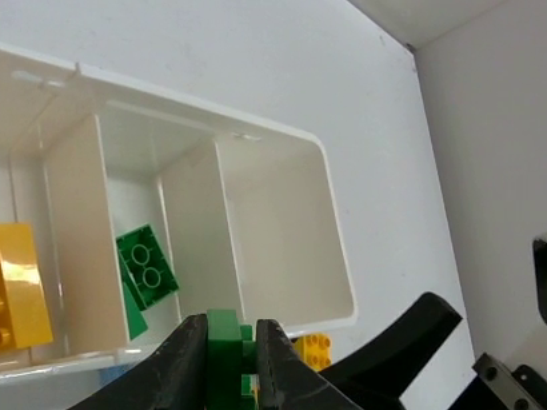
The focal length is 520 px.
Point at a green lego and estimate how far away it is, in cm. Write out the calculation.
Location: (146, 271)
Edges: (127, 233), (159, 301)
Size in the image = sqrt((159 - 127)^2 + (301 - 233)^2) = 75 px
Physical size: about 4.7 cm
Distance = focal length * physical size / size in the image = 520 * 4.7 / 75 = 32.6 cm
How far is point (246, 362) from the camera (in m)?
0.128
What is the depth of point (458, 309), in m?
0.745
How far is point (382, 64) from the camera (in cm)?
74.2
